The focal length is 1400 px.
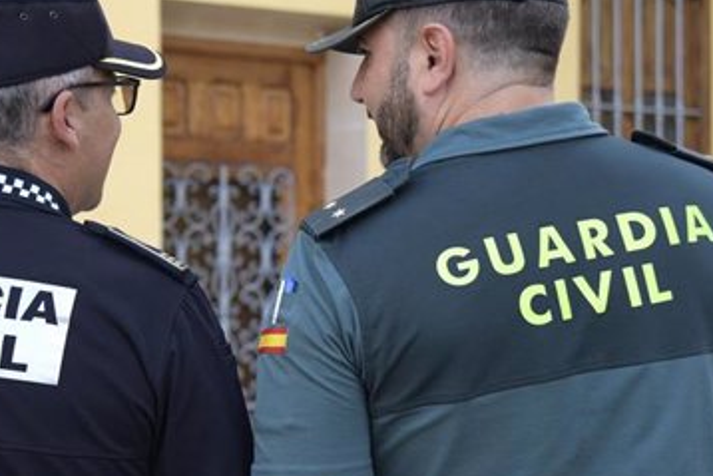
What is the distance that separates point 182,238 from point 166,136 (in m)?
0.40

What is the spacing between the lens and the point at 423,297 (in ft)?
5.54

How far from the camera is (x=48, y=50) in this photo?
180cm

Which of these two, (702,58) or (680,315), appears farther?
(702,58)

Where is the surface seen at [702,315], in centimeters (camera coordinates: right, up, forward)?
(43, -10, 178)

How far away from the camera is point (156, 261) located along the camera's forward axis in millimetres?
1777

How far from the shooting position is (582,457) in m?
1.71

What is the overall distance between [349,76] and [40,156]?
12.9 ft

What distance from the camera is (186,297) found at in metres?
1.78

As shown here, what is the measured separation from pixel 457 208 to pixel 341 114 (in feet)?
13.3

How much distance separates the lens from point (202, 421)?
5.75 feet

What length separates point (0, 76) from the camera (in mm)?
1778

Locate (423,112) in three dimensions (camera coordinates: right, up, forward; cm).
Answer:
(9, 17, 187)

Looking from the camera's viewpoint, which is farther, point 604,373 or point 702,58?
point 702,58

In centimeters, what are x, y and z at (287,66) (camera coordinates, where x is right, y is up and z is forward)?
(-29, 71, 583)

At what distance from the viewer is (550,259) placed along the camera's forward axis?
1720 millimetres

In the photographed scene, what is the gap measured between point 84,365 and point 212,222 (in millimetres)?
3900

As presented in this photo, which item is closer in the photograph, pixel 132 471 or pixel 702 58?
pixel 132 471

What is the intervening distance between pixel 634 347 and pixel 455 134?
13.8 inches

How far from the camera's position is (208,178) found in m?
5.57

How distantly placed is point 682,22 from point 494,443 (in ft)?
17.2
